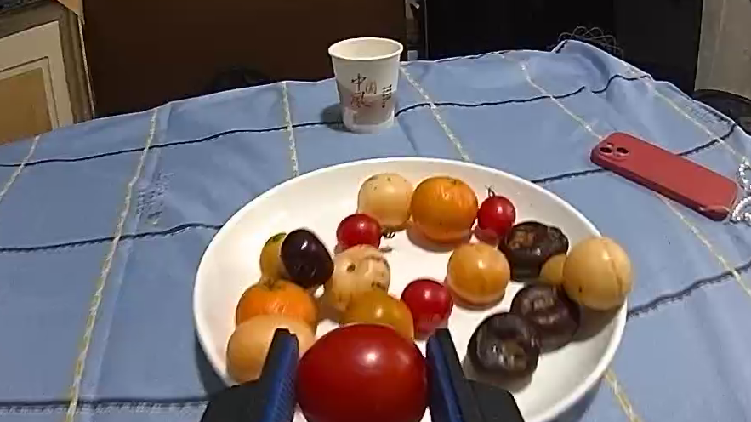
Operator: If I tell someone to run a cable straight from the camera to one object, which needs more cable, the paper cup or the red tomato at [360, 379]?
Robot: the paper cup
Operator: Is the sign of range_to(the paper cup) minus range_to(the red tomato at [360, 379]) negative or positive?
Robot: positive
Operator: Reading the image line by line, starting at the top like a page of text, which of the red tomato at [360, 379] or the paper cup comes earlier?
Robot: the paper cup
